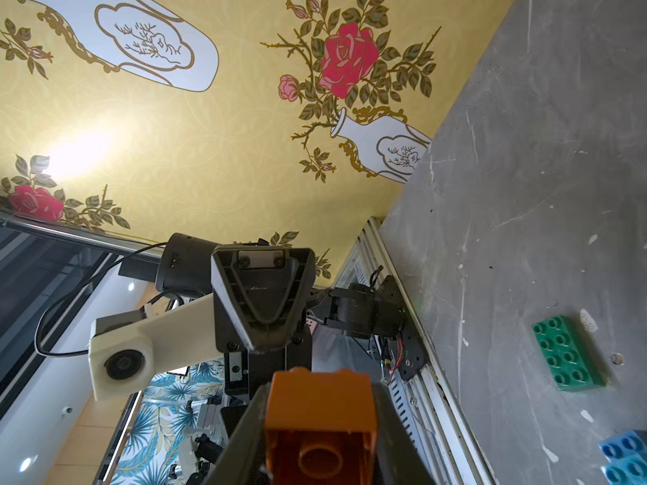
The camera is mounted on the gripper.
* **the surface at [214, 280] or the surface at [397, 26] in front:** The surface at [214, 280]
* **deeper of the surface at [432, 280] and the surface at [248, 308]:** The surface at [432, 280]
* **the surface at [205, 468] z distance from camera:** 52.6cm
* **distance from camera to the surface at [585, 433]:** 26.4cm
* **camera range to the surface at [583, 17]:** 36.9cm
